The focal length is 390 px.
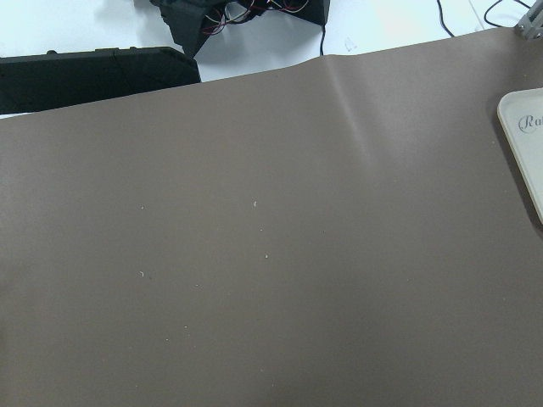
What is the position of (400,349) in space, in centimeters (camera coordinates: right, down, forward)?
(15.0, 16.9, 46.2)

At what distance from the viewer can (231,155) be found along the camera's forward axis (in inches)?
21.30

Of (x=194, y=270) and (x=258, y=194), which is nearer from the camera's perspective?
(x=194, y=270)

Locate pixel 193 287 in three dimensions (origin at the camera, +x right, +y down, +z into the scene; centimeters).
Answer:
(-9.7, 9.9, 48.3)

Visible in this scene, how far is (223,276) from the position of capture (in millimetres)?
487

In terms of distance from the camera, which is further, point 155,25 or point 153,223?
point 155,25

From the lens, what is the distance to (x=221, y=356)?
457 millimetres

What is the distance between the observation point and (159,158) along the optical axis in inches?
21.19

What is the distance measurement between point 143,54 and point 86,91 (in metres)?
0.12

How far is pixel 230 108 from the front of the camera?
0.56 m

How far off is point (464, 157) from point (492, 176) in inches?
1.75

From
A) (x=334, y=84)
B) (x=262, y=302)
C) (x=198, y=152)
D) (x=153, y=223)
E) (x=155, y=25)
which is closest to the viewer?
(x=262, y=302)

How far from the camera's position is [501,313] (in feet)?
1.56

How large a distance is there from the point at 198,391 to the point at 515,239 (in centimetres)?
43.4

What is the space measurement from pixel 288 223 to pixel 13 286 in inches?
13.60

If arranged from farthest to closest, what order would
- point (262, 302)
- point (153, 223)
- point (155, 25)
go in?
point (155, 25)
point (153, 223)
point (262, 302)

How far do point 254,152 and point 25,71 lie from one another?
13.33 inches

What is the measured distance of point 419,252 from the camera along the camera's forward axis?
0.50 meters

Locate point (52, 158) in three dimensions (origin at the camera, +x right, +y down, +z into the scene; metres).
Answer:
(-0.299, -0.065, 0.537)

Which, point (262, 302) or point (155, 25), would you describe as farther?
point (155, 25)

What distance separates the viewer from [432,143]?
55.0 cm

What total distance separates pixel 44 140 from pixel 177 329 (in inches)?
12.66

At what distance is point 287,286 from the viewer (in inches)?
19.08
